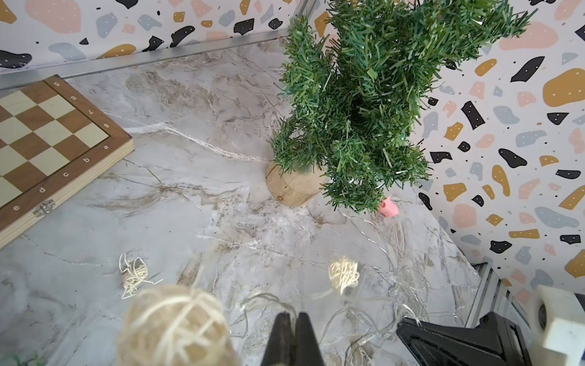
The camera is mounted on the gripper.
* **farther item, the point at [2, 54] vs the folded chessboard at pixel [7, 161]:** The point at [2, 54]
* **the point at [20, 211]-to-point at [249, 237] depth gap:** 12.5 cm
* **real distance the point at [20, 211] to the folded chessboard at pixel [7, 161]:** 5.6 cm
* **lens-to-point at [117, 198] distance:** 34.1 cm
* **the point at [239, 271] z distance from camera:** 37.1 cm
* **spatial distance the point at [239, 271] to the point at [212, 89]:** 30.4 cm
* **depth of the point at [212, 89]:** 47.7 cm
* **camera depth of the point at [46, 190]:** 28.7 cm
